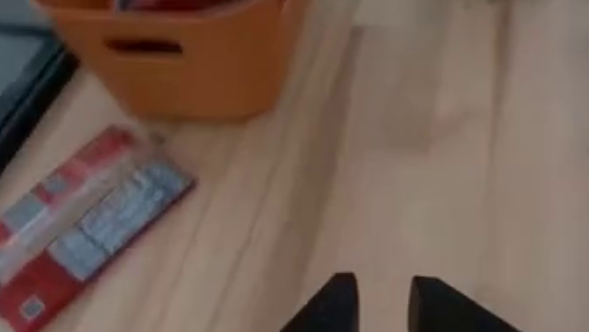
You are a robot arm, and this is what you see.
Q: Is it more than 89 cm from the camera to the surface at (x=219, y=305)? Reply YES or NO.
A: NO
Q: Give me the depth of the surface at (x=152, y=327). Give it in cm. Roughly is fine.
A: The surface at (x=152, y=327) sits about 37 cm away.
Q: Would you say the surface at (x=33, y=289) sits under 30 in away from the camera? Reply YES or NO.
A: YES
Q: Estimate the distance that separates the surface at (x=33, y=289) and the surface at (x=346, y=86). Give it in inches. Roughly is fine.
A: Somewhere around 11 in.
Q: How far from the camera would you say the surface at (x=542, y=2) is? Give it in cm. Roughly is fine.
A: It's roughly 54 cm from the lens.
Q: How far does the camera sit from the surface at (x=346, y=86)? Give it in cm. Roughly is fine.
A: 50 cm.
